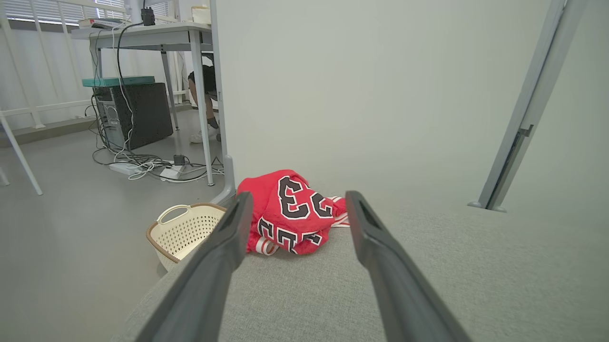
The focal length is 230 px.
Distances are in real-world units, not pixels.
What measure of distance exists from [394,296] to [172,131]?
262.6cm

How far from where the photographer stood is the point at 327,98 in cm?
81.1

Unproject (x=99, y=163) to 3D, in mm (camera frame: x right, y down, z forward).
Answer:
(-1450, -129, 1601)

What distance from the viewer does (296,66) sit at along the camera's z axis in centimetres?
80.5

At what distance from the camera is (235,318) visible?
0.244 meters

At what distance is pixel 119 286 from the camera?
742mm

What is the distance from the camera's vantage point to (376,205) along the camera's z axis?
17.92 inches

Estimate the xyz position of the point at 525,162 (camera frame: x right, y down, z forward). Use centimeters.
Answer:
(65.6, -5.7, 66.9)

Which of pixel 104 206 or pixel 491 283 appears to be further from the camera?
pixel 104 206

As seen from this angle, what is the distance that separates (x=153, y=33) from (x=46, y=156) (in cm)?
145.5

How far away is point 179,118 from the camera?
9.650ft

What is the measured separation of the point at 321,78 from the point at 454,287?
71.7 centimetres

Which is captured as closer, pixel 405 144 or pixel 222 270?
pixel 222 270

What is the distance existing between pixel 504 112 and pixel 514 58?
143 millimetres

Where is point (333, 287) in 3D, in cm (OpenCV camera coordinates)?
(3.4, 12.5, 27.3)

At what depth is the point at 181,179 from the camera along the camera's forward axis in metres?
1.435

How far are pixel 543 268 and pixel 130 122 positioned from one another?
232.0 cm

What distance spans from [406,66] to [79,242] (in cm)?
137.7

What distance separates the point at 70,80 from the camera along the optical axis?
7.402 feet

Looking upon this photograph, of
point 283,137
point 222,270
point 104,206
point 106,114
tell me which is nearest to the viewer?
point 222,270

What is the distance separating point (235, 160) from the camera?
106.5cm

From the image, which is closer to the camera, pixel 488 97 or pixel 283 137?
pixel 488 97

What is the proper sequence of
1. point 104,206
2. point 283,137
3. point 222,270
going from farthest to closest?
1. point 104,206
2. point 283,137
3. point 222,270
